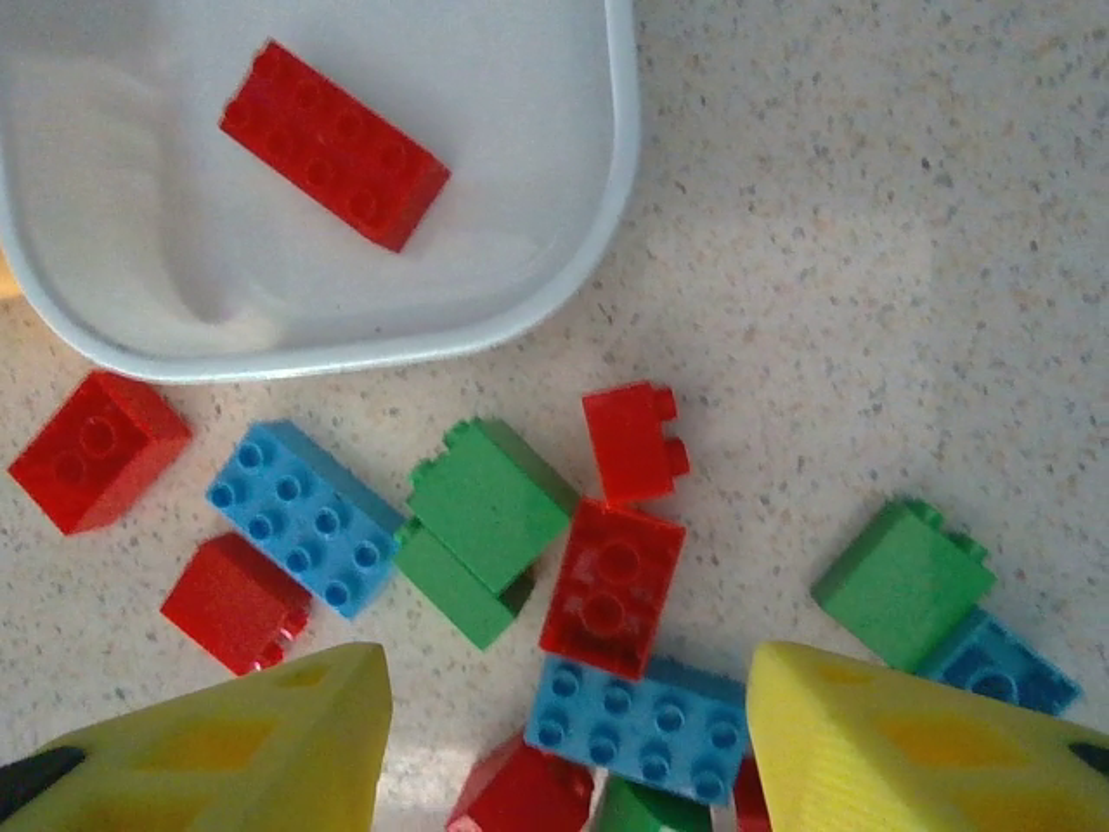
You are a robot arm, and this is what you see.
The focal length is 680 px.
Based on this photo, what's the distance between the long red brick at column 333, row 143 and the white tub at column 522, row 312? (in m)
0.097 meters
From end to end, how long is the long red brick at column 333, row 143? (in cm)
6.5 centimeters
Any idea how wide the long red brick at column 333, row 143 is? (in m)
0.031 meters
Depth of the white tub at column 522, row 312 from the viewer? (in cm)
15.1 centimeters
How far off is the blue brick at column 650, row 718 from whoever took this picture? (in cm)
20.0 centimeters
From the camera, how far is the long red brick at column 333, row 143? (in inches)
7.9 inches
